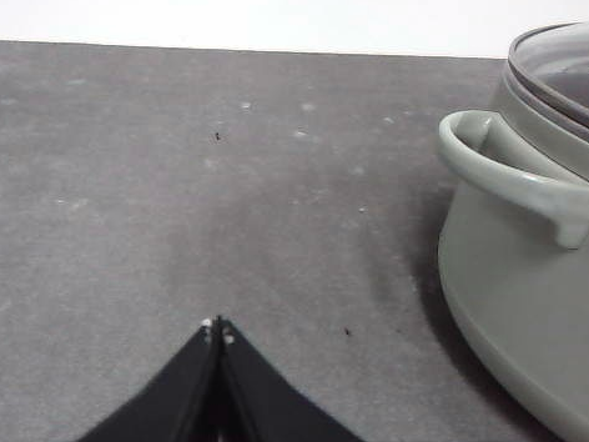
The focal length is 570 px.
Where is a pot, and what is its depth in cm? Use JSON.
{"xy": [520, 287], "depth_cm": 23.2}
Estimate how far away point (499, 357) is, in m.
0.248
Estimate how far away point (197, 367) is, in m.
0.104
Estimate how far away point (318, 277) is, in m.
0.344
